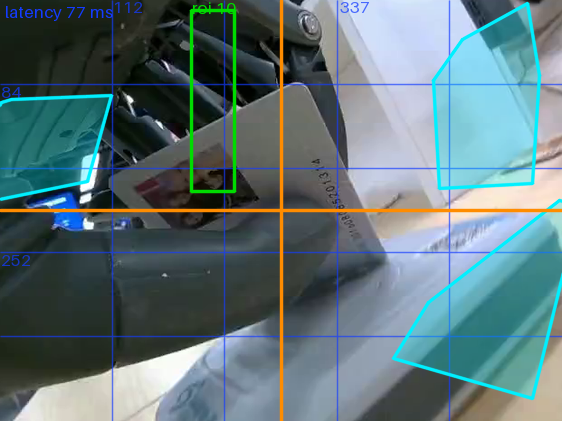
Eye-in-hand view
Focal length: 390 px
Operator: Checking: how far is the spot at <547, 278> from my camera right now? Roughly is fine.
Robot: 10 cm
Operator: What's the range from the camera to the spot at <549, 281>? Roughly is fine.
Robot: 10 cm
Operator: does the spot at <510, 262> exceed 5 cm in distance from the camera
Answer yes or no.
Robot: yes
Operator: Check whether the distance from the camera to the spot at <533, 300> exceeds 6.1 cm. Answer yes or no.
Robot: yes
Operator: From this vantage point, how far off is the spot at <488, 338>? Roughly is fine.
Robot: 9 cm
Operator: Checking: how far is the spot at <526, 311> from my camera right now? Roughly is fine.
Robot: 10 cm
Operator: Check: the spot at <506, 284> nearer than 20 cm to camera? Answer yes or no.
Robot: yes
